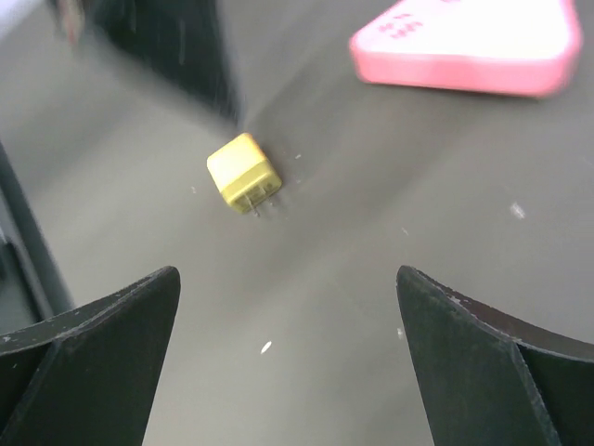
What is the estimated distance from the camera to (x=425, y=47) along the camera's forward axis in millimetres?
234

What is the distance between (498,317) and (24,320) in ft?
1.22

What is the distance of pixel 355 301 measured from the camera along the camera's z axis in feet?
0.79

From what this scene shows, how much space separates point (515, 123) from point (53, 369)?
0.28 m

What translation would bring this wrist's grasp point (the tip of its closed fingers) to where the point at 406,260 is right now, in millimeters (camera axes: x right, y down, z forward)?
(75, 2, 89)

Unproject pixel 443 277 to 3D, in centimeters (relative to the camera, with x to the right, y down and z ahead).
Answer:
(9.2, 3.2, 22.8)

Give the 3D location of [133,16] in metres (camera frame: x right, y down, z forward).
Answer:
(-0.070, -0.090, 0.154)

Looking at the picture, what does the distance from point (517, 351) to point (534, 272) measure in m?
0.17

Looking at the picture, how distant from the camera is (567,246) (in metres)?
0.21

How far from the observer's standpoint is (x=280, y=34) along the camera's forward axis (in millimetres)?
326

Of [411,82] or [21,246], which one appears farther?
[21,246]

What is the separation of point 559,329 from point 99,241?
0.34m

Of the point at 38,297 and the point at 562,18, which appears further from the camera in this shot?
the point at 38,297

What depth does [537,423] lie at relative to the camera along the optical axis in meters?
0.07

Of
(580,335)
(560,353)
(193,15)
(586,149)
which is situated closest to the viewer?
(560,353)

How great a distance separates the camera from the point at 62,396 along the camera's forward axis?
7.4 centimetres

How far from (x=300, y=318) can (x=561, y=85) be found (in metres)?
0.23

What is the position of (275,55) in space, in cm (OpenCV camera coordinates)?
(-1.9, -15.1, 32.1)

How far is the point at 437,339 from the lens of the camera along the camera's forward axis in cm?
10.9

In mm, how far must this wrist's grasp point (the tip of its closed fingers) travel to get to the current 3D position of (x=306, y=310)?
106

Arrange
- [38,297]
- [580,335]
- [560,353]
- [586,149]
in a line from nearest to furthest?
[560,353] < [580,335] < [586,149] < [38,297]

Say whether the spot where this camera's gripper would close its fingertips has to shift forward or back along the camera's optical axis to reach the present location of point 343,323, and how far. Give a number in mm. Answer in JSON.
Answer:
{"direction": "forward", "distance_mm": 89}

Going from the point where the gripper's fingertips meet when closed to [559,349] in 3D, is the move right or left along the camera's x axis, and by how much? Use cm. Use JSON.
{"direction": "right", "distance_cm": 5.5}

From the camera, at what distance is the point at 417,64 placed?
244 mm

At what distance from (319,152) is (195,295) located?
0.474ft

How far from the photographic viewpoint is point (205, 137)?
0.32 meters

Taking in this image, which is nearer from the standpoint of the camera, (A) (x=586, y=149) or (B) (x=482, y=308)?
(B) (x=482, y=308)
